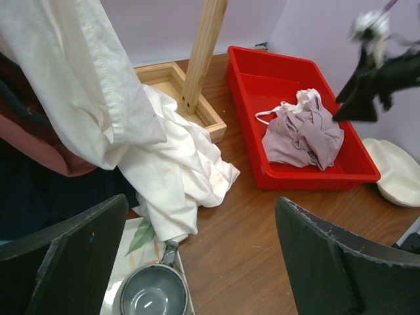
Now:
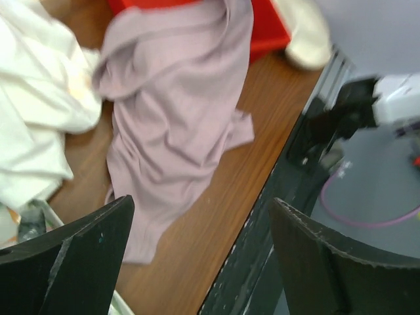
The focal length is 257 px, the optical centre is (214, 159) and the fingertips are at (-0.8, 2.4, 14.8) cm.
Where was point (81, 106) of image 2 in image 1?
[213, 192]
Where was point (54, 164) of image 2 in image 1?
[190, 221]
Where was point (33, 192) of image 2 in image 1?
[174, 235]
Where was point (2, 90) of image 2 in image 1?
[180, 173]
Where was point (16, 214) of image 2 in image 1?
[157, 248]
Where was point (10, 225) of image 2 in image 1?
[152, 253]
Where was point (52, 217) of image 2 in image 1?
[177, 256]
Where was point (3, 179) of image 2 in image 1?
[163, 220]
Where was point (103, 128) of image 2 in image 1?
[221, 210]
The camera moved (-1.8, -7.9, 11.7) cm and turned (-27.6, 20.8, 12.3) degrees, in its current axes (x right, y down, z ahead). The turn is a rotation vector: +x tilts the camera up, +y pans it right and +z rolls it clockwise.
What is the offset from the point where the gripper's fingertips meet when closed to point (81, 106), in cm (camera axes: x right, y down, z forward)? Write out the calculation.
Same point in image 1: (213, 192)
Lens distortion: small
Corrected for the turn = (213, 192) rotated by (27.6, -20.8, -12.3) degrees = (104, 72)
Parallax in y = 72 - 106 = -34 px
Pixels from centre = 72 - 159 = -87 px
Depth = (focal length × move down - pixels from centre × move ahead) / parallax = (257 × (-7.9) - (-87) × 11.7) / (-34) = (-2030.3 - (-1017.9)) / (-34) = -1012.4 / (-34) = 29.8 cm
Right of the camera ≈ -15.6 cm
Down from the camera ≈ -6.2 cm
Offset = (right, down, depth) - fingertips = (-15.6, -6.2, 29.8) - (-0.8, 2.4, 14.8) = (-14.8, -8.6, 15.0) cm
If I closed now, would that point be between the fingertips? no
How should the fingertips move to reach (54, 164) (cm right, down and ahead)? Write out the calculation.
Same point in image 1: (190, 221)
Lens distortion: small
Corrected for the turn = (190, 221) rotated by (27.6, -20.8, -12.3) degrees = (89, 109)
Parallax in y = 109 - 164 = -55 px
Pixels from centre = 109 - 159 = -50 px
Depth = (focal length × move down - pixels from centre × move ahead) / parallax = (257 × (-7.9) - (-50) × 11.7) / (-55) = (-2030.3 - (-585)) / (-55) = -1445.3 / (-55) = 26.3 cm
Right of the camera ≈ -16.7 cm
Down from the camera ≈ 0.5 cm
Offset = (right, down, depth) - fingertips = (-16.7, 0.5, 26.3) - (-0.8, 2.4, 14.8) = (-15.9, -1.9, 11.5) cm
If I closed now, would that point be between the fingertips? no
